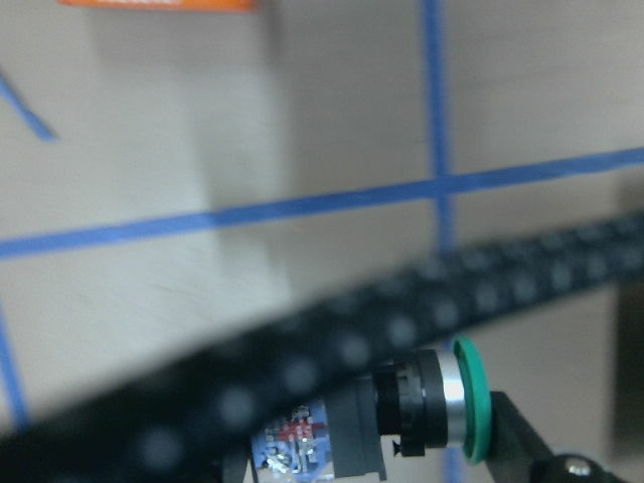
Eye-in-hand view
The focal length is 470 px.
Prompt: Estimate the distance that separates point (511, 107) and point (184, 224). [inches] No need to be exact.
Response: 8 inches.

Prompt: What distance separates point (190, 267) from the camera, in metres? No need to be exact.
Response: 0.27 metres.

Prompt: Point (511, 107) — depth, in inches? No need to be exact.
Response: 10 inches.

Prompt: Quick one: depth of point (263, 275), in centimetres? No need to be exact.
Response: 28 centimetres.

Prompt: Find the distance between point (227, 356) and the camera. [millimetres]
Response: 141 millimetres.

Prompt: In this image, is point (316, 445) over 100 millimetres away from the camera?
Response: Yes.

